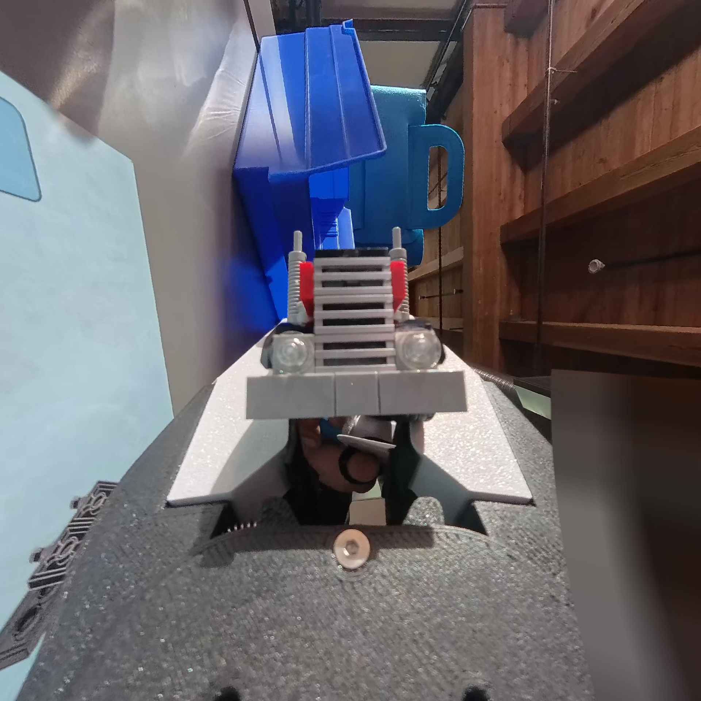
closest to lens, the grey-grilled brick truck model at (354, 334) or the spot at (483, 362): the grey-grilled brick truck model at (354, 334)
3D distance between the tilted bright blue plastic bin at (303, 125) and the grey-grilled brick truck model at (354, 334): 8.8 inches
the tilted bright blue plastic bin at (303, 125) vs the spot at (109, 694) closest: the spot at (109, 694)
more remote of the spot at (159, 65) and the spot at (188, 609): the spot at (159, 65)
